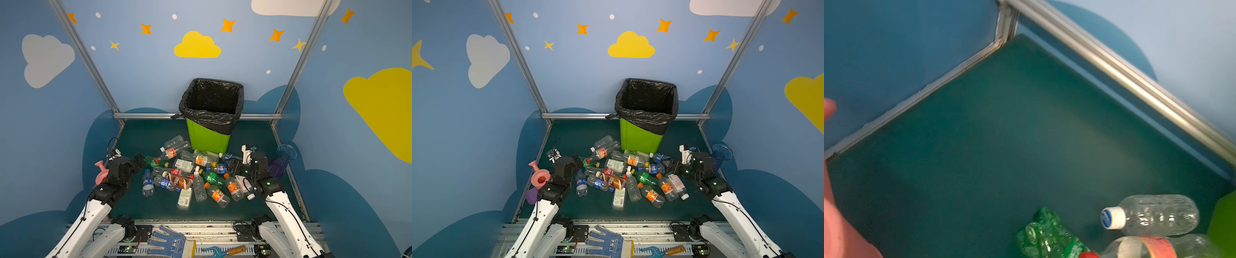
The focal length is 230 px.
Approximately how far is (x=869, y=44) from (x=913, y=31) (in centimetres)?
6.6

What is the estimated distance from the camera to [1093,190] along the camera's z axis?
13.75 inches

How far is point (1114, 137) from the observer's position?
434 millimetres

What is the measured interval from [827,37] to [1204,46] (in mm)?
532

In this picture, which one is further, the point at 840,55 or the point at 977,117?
the point at 977,117

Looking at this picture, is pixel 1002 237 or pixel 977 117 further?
pixel 977 117

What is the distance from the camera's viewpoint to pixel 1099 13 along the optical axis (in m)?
0.466

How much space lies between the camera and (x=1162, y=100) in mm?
425

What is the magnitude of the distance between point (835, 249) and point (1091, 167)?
32.4cm

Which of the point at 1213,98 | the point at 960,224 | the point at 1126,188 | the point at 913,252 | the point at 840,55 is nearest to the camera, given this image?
the point at 913,252

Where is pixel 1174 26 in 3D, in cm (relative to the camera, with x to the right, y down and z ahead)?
(25.8, -16.8, 40.8)

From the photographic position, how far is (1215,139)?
1.320ft

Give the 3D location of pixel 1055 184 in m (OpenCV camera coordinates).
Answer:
(0.041, 0.080, 0.338)

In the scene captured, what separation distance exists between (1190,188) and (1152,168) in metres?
0.092

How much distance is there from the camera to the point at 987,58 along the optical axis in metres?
0.460

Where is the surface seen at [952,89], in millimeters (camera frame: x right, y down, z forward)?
(-121, -55, 392)

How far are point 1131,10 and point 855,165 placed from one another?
0.480 metres

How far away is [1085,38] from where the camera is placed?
1.519ft

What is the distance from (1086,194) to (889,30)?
34.1 centimetres

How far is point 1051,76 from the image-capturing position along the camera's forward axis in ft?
1.593

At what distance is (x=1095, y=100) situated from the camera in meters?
0.483

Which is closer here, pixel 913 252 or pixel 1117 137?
pixel 913 252

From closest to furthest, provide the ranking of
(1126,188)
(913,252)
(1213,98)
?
(913,252)
(1126,188)
(1213,98)
